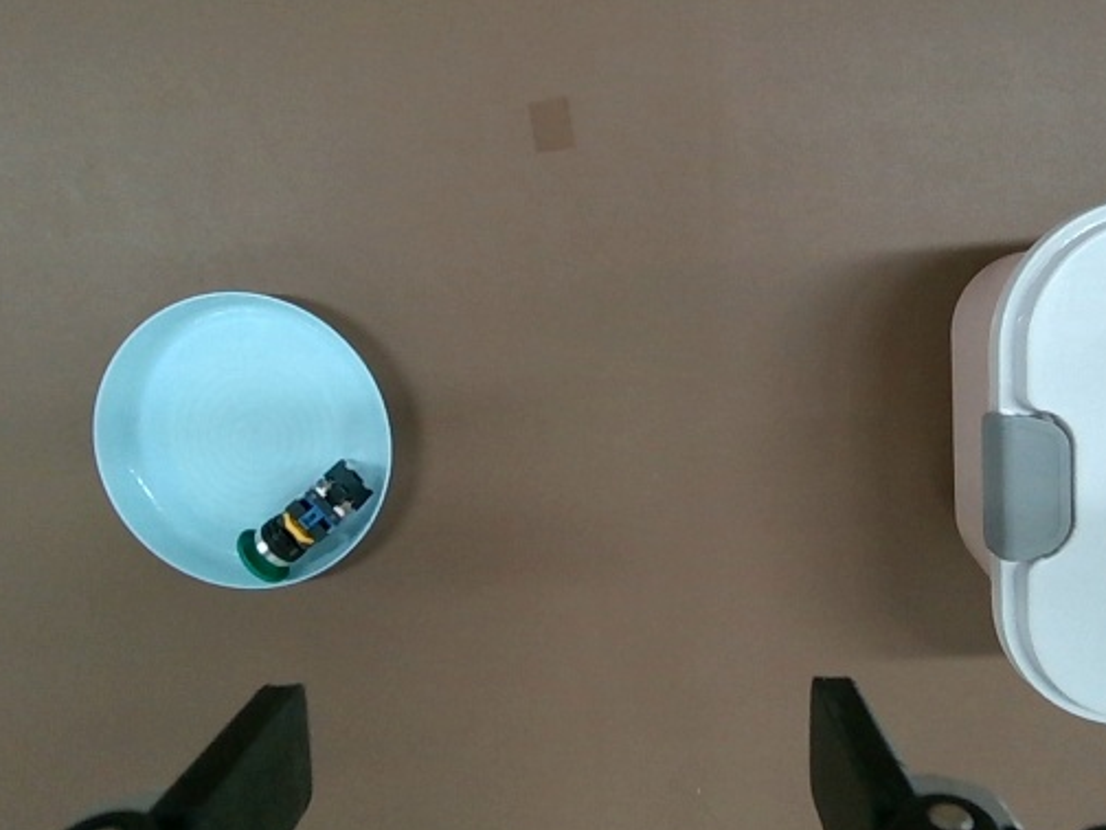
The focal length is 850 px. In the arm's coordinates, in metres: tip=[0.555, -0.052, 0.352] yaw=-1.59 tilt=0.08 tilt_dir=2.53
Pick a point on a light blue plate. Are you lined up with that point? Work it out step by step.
Light blue plate: pixel (233, 396)
Where the gripper would land: (627, 386)
Offset right in the picture: about -0.249 m
Offset up in the picture: about -0.004 m
Picture right, in the arm's axes = (cos(yaw), sin(yaw)) = (cos(-1.59), sin(-1.59)) = (-0.019, -1.000)
Picture up, in the arm's axes = (-sin(yaw), cos(yaw)) = (1.000, -0.019)
Move = offset right * picture right + offset up * picture up = -0.249 * (-0.019, -1.000) + (-0.004) * (1.000, -0.019) = (0.001, 0.249) m
New position = tip + move = (0.555, -0.052) + (0.001, 0.249) = (0.556, 0.197) m
Length of the move = sqrt(0.001^2 + 0.249^2) = 0.249 m
Lined up (within 0.02 m)? 0.249 >= 0.02, so no
